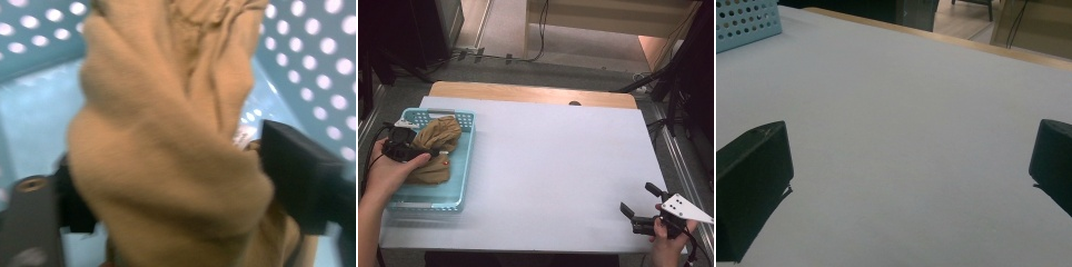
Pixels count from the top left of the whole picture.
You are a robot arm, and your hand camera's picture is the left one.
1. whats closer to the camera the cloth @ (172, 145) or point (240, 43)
The cloth @ (172, 145).
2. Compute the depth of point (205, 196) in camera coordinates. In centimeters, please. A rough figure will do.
8 centimeters.
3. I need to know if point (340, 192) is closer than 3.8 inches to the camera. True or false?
True.
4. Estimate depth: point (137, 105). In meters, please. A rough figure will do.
0.07 meters.
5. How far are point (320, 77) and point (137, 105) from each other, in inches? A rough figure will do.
5 inches.
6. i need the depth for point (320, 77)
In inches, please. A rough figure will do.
6 inches.
